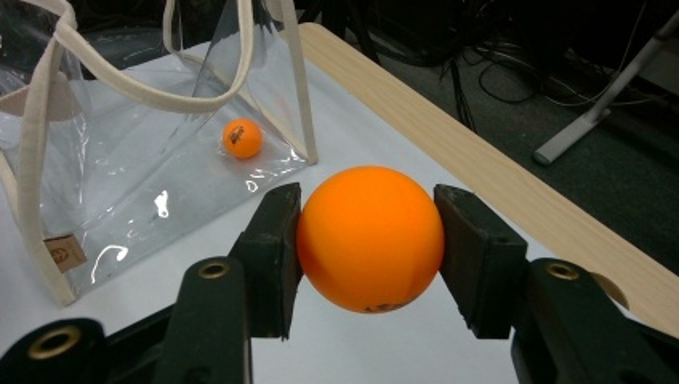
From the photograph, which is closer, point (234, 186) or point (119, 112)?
point (234, 186)

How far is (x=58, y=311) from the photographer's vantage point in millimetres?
265

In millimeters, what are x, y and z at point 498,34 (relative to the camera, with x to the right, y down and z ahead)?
(813, -799, 1758)

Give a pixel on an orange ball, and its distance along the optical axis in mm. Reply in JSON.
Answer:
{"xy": [369, 237], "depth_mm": 77}

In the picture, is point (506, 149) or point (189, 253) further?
point (506, 149)

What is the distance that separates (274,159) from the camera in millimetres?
370

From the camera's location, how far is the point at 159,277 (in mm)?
286

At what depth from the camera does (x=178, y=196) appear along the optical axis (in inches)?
13.18

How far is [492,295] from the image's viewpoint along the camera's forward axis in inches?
2.85

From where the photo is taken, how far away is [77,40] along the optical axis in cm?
16.2

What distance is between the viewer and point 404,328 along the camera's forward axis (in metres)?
0.274

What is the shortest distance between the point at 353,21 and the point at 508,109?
74.5cm

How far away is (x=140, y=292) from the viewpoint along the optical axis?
278 millimetres

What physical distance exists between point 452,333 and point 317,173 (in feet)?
0.636

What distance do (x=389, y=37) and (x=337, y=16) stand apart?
31.6cm

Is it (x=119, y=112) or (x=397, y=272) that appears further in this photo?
(x=119, y=112)

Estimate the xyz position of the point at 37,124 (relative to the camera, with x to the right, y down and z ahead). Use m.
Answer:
(-0.166, -0.037, 0.190)

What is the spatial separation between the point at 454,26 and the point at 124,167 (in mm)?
1581
